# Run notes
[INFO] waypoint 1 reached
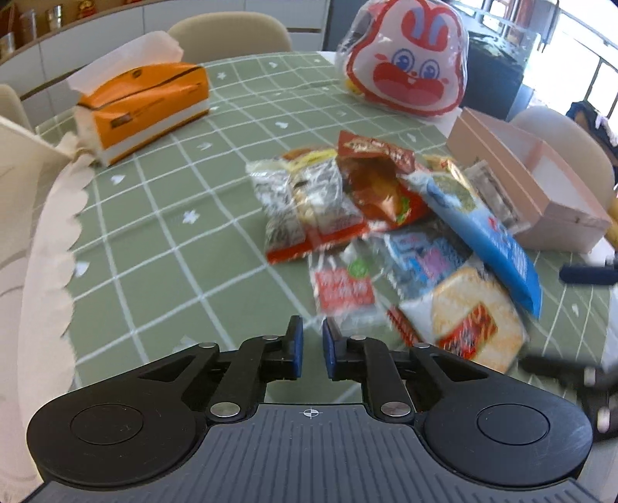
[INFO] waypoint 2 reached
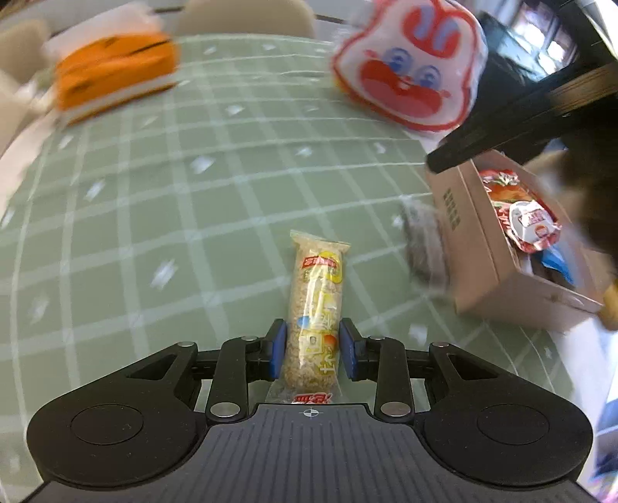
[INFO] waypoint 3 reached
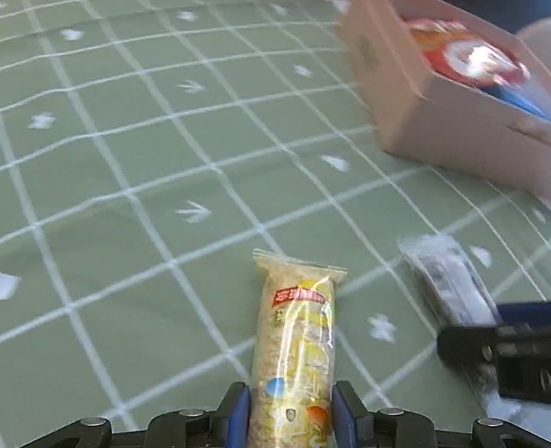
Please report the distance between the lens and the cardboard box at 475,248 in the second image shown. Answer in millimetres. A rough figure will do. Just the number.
206
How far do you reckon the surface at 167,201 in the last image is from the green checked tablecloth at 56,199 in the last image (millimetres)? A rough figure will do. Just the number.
57
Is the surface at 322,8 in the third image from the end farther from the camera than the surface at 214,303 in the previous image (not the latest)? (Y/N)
Y
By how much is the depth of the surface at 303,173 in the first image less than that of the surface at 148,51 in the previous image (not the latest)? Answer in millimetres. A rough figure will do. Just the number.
36
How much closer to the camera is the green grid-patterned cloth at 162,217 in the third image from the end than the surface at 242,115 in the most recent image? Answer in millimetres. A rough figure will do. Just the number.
72
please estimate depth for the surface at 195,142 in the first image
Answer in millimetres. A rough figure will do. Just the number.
286
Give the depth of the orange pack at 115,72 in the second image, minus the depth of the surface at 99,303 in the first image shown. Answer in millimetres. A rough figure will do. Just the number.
64
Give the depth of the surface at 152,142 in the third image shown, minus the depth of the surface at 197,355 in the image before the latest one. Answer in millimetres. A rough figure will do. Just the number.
158
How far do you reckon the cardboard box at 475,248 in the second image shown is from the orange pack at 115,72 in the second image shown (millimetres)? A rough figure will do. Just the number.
407
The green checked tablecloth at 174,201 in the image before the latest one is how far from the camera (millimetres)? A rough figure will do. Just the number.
204
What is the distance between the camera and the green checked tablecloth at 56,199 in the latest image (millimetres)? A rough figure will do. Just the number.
206
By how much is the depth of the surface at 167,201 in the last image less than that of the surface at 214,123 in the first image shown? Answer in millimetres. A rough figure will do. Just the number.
92
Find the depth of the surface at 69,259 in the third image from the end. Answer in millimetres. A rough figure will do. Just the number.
173
